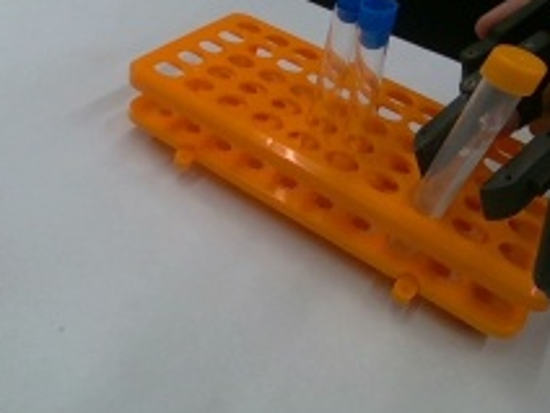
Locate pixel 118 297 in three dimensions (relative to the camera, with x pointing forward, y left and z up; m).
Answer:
(0.253, 0.072, -0.042)

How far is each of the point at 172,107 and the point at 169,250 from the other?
80mm

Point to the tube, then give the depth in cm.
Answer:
(470, 133), 25.0 cm

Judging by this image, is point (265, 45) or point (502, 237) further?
point (265, 45)

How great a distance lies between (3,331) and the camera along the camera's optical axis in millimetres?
225

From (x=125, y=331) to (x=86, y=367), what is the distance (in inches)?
0.92

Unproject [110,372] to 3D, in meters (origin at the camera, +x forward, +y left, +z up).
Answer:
(0.226, 0.067, -0.067)

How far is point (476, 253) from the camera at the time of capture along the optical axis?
26.5 cm

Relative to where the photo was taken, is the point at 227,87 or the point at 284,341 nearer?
the point at 284,341

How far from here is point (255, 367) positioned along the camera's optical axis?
0.25m

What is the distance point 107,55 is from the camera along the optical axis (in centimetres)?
39.9

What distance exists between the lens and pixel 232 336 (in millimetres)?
256

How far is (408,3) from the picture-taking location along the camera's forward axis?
1.12 meters

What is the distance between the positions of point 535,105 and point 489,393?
0.464ft

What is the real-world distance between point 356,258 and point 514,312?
0.252 feet

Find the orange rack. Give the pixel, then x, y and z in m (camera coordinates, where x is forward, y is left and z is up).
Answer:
(273, 149), at (0.288, 0.001, 0.029)

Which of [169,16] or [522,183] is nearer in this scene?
[522,183]

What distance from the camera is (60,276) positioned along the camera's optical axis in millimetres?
252

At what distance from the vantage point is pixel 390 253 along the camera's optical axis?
0.29 meters
